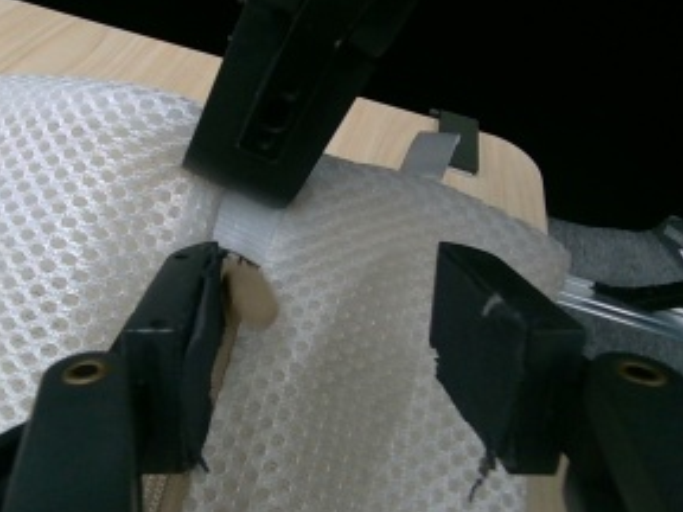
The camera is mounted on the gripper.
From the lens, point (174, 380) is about 6.9 cm away.
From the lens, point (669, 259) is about 128.5 cm away.
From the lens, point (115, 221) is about 12.4 cm away.
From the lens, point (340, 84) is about 11.1 cm away.
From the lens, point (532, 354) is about 7.4 cm away.
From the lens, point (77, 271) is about 12.1 cm away.
